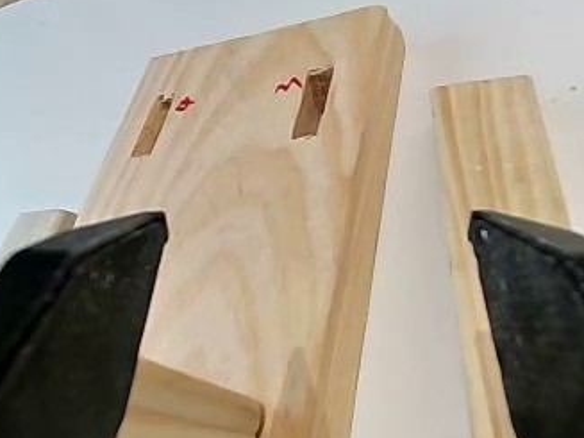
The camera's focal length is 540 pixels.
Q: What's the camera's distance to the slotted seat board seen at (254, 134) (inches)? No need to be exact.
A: 8 in
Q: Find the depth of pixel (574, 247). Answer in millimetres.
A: 73 mm
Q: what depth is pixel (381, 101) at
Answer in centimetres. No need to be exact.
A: 21 cm
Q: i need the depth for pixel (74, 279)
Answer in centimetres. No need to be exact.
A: 7 cm
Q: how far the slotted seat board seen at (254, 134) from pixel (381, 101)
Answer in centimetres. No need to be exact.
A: 5 cm
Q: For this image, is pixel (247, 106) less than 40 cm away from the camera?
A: yes
